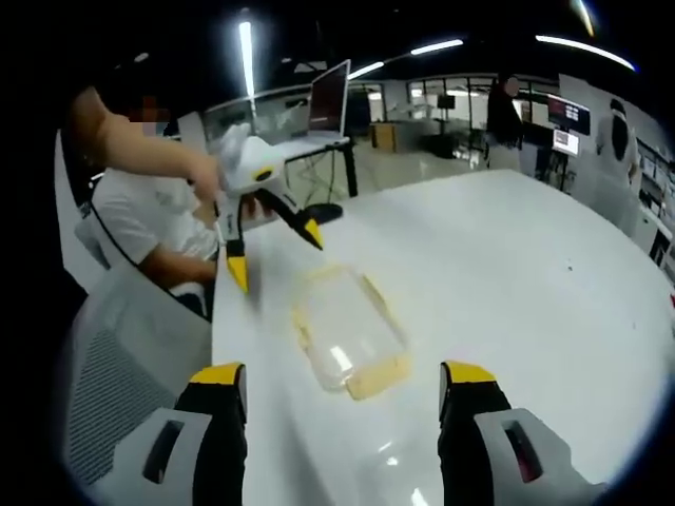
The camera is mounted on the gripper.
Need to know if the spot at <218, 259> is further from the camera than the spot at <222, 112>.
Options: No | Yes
No
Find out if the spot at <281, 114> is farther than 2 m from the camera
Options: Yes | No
Yes
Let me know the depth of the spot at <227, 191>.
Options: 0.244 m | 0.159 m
0.244 m
